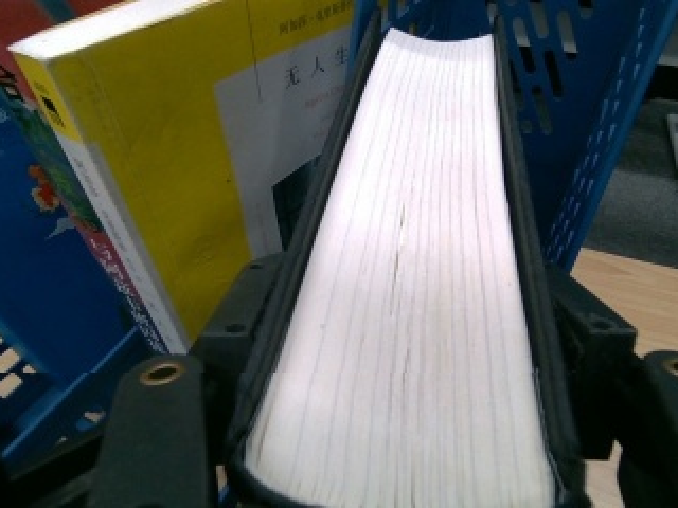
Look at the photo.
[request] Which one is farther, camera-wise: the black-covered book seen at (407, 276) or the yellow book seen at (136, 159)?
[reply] the yellow book
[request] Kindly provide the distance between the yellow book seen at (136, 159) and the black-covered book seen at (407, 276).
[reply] about 0.084 m
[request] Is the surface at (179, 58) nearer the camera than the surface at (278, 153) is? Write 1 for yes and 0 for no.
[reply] 1
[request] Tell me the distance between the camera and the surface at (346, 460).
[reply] about 0.062 m
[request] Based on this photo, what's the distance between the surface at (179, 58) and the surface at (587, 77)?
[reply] about 0.173 m
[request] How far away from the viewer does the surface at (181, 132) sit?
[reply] about 0.132 m
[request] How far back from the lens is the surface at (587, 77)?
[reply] about 0.199 m
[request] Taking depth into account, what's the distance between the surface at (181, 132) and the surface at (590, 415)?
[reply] about 0.120 m
